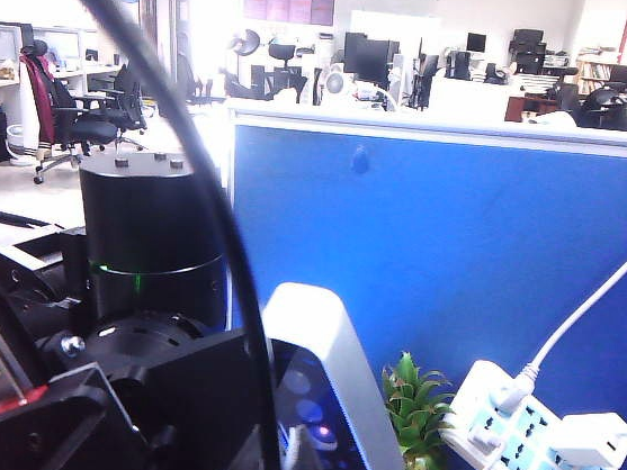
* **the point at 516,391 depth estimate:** 53 cm
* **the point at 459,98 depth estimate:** 245 cm
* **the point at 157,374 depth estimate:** 17 cm
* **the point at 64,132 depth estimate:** 410 cm
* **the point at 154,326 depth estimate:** 22 cm
